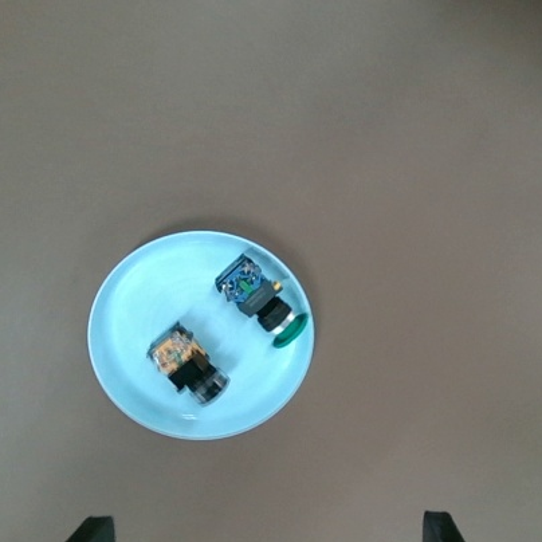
Looking at the image, are the gripper's fingertips to the left or to the right of the orange switch at <189, 366>?
[1] right
[2] left
1
From the camera's view, is my hand to the right of the green-capped switch at <262, 303>?
[1] Yes
[2] No
1
Which horizontal direction in the frame leads the green-capped switch at <262, 303> to the blue plate at <128, 337>?
[1] right
[2] left
2
